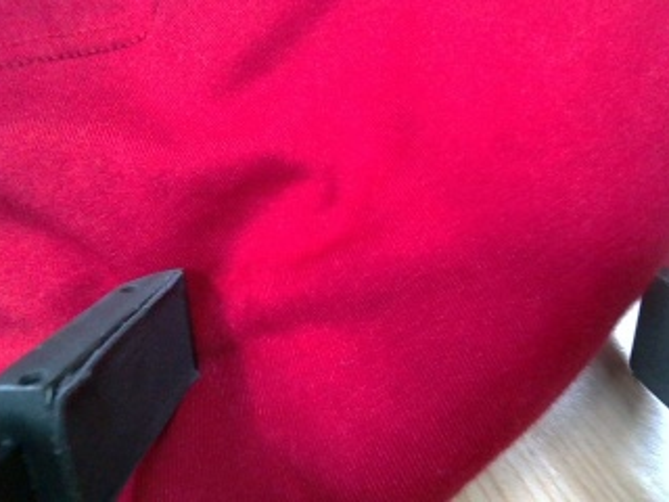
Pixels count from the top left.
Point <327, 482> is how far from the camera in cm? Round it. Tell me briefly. About 8 centimetres.
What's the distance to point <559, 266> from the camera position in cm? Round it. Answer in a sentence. It's 8 centimetres away.
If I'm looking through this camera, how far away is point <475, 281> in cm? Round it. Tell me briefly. Approximately 8 centimetres.
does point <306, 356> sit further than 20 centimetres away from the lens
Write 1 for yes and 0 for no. 0
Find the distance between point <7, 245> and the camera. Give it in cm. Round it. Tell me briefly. Around 10 centimetres.
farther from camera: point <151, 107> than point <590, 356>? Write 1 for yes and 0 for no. 1
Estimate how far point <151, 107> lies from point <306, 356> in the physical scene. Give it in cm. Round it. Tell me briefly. Just about 7 centimetres.
